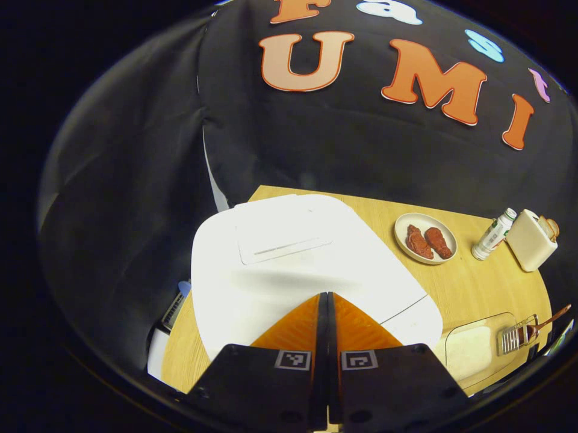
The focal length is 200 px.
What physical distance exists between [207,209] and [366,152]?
75.4 cm

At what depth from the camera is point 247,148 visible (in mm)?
709

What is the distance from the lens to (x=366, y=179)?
63.2 cm

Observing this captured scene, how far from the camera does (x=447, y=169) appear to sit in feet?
1.561

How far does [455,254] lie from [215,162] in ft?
3.093

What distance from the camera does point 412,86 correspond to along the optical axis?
0.343m

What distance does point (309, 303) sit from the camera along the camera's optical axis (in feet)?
0.426

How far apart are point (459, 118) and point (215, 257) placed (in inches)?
28.43

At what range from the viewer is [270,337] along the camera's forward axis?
8.8cm

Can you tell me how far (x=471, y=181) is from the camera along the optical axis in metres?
0.455

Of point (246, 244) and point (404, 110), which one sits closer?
point (246, 244)

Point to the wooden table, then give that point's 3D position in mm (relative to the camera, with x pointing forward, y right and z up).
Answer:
[469,282], at (277, 419, -186)

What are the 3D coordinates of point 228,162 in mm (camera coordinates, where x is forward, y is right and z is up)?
(770, -268, 260)

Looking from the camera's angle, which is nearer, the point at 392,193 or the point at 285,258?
the point at 285,258

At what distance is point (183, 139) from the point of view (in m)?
0.596

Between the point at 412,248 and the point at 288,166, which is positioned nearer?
the point at 412,248

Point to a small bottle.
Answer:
[495,225]

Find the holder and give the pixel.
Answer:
(515, 340)

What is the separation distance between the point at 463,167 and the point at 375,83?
0.444 metres

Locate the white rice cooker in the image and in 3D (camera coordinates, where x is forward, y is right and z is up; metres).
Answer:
(301, 258), at (0.182, 0.011, -0.047)

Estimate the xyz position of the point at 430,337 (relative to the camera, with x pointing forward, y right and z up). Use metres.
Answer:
(0.094, 0.108, -0.115)
